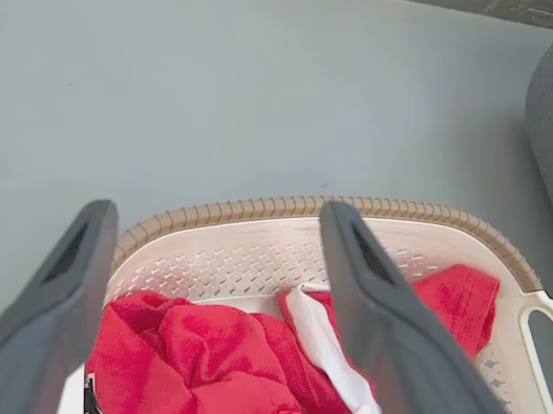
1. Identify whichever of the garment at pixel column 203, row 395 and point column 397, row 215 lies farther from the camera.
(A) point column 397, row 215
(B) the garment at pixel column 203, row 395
(A) point column 397, row 215
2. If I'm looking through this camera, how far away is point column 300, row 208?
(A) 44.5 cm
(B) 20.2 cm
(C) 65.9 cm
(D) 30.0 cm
(D) 30.0 cm
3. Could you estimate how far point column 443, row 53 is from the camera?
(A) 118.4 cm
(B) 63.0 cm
(B) 63.0 cm
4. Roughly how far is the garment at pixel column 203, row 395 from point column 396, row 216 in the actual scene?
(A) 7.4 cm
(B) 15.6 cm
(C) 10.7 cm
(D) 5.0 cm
(B) 15.6 cm
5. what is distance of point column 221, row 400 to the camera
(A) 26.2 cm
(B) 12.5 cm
(A) 26.2 cm
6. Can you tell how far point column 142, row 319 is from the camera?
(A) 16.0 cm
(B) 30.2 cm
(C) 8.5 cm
(B) 30.2 cm
